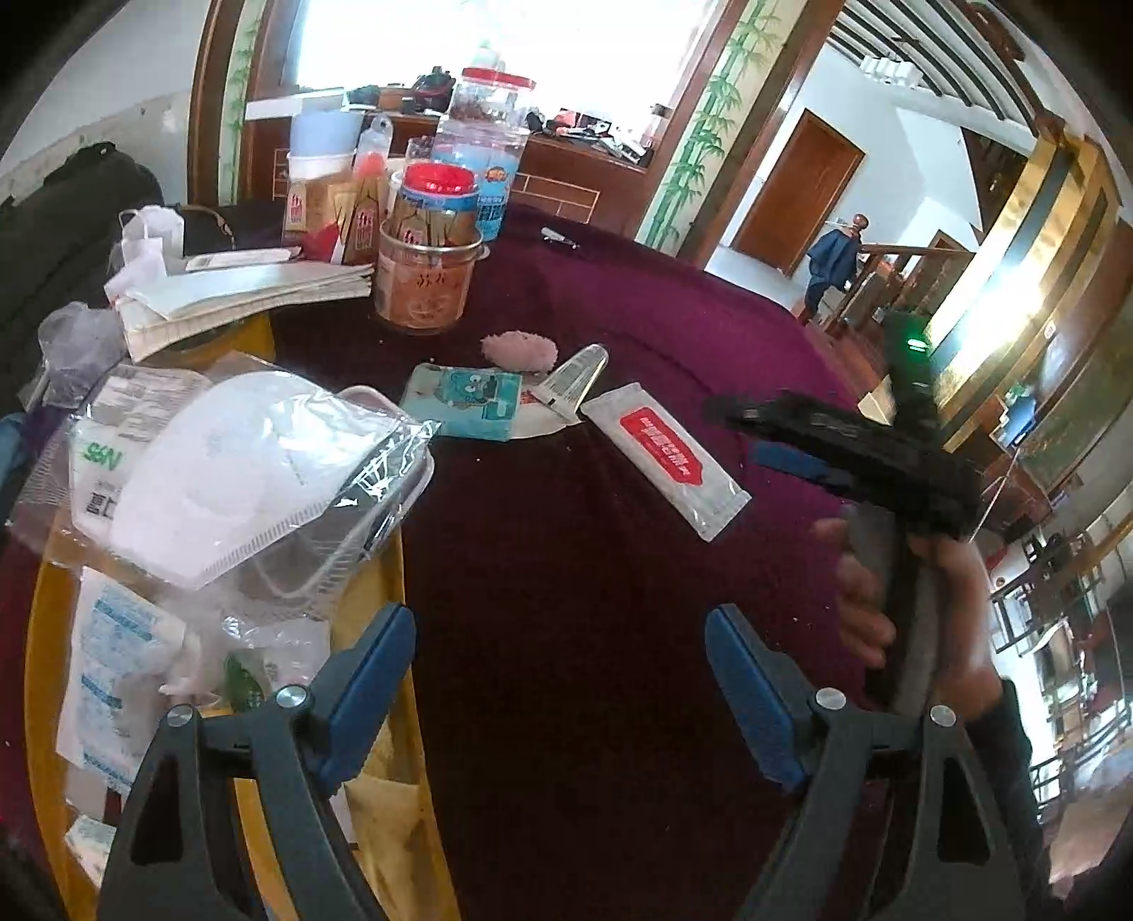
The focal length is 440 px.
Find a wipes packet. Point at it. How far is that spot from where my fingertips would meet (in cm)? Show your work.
Where the fingertips would meet: at (559, 601), depth ≈ 13.1 cm
Wipes packet: at (666, 461), depth ≈ 31.8 cm
Ahead = object depth - fingertip depth = 31.8 - 13.1 = 18.7 cm
Right of the fingertips ≈ 7.9 cm
Down from the fingertips ≈ -5.4 cm
Straight-line distance = √(ahead² + right² + down²) = √(18.7² + 7.9² + (-5.4)²) = 21.0 cm
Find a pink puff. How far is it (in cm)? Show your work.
Position in the image: (517, 351)
Edge pixels: (480, 340), (556, 363)
Span in pixels = √((556 - 480)² + (363 - 340)²) = 79 px
True span ≈ 6.2 cm
Depth = focal length × true span / span in pixels = 440 × 6.2 / 79 = 34.5 cm
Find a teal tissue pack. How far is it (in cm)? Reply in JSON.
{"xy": [464, 401], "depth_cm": 27.0}
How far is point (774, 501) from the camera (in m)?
0.349
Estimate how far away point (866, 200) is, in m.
2.889
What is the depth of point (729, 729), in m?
0.208
